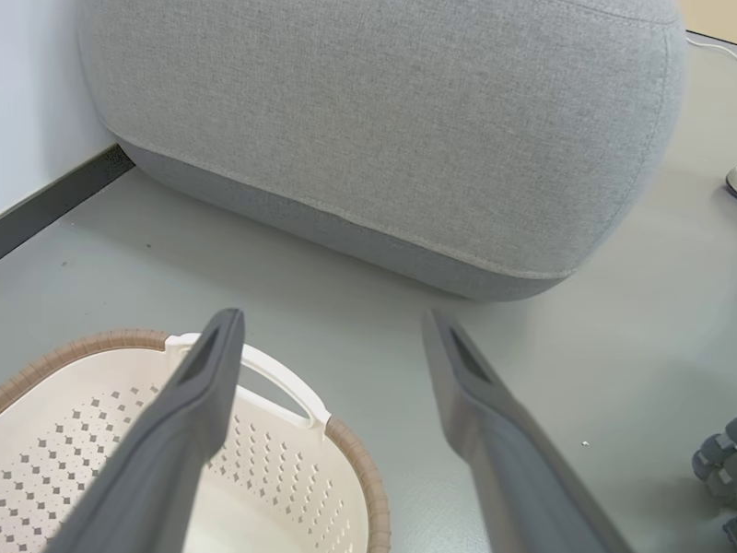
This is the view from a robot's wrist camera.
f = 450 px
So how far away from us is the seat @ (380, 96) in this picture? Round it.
It's 34 centimeters away.
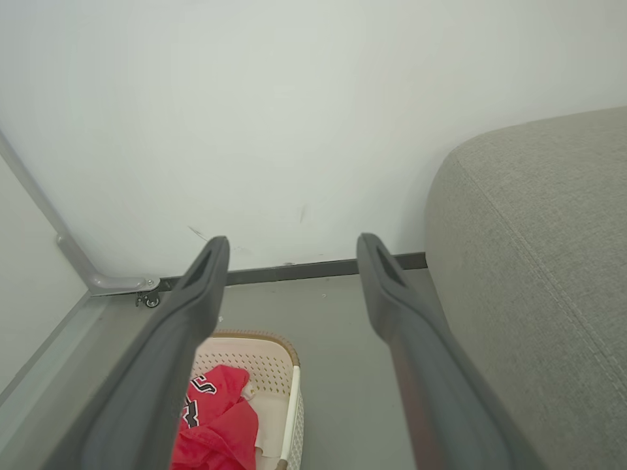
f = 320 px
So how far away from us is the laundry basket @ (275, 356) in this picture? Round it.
It's 51 centimeters away.
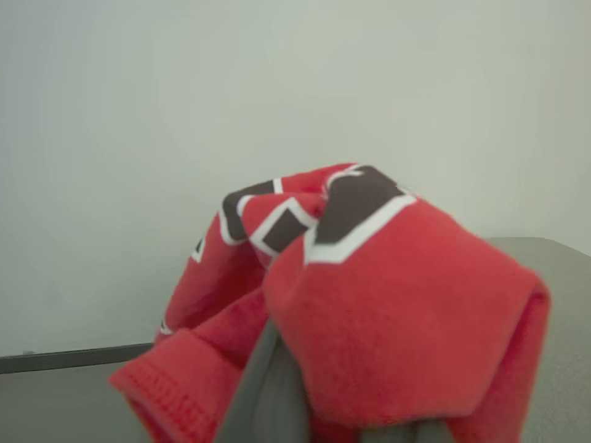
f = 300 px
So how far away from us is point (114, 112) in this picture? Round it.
It's 50 centimeters away.
